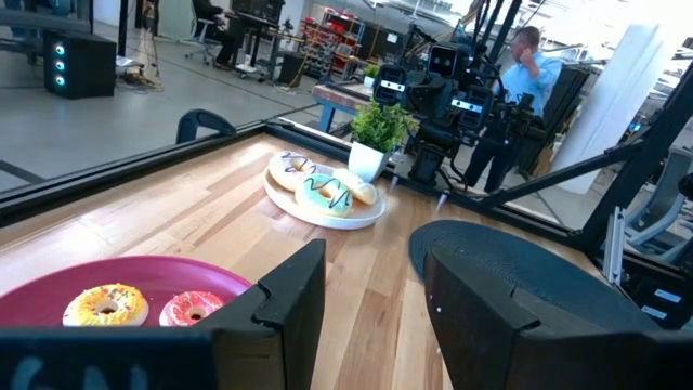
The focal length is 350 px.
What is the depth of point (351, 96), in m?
1.91
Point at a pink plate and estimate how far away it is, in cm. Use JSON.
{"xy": [162, 275], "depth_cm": 29.8}
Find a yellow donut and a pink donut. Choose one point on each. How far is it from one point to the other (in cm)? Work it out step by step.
Yellow donut: at (364, 191), depth ≈ 54.4 cm
Pink donut: at (191, 304), depth ≈ 27.3 cm
Difference across the image ≈ 17.5 cm
Depth difference = 54.4 − 27.3 = 27.1 cm
Total distance = √(difference across the image² + depth difference²) = √(17.5² + 27.1²) = 32.3 cm
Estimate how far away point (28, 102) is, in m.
2.69
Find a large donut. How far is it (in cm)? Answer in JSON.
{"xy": [112, 304], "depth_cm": 25.0}
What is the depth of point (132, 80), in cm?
389.1
